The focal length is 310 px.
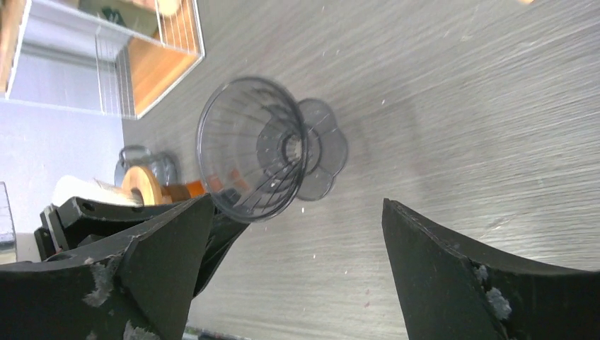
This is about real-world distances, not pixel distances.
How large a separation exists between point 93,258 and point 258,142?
20.1 centimetres

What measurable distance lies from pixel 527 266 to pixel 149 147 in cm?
76.9

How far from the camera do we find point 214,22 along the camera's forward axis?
54.1 centimetres

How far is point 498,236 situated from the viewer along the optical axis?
269mm

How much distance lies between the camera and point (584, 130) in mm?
232

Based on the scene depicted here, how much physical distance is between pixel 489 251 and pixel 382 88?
28.1cm

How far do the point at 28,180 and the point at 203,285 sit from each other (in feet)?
2.411

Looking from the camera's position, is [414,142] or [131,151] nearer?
[414,142]

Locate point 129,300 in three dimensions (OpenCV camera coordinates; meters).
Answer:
(-0.046, 0.034, 0.080)

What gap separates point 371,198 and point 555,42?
0.210m

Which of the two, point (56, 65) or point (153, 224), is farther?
point (56, 65)

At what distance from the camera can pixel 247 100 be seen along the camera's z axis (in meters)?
0.237

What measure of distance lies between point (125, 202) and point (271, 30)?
313 millimetres

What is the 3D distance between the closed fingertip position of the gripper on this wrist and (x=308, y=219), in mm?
263

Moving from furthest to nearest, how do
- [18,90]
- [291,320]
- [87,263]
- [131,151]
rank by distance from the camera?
[18,90] > [131,151] > [291,320] > [87,263]

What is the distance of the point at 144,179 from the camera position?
0.408 meters

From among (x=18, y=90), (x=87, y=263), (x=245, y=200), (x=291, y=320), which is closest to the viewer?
(x=87, y=263)

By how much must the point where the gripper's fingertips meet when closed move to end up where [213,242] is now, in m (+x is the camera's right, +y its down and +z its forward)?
(-0.066, 0.039, 0.088)

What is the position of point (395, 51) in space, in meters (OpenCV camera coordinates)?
(0.100, -0.129, 0.328)

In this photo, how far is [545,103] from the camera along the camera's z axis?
0.246 m

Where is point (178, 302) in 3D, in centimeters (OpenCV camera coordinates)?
(-4.6, 4.8, 11.2)

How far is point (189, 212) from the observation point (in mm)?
123

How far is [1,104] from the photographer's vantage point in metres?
0.702

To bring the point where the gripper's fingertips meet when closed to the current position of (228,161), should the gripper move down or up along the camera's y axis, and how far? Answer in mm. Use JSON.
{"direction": "up", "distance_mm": 25}

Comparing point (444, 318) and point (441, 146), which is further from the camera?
point (441, 146)

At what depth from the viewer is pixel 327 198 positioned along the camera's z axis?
388 millimetres

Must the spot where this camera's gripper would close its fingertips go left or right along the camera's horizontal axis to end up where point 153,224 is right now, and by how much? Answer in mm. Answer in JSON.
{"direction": "left", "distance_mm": 48}
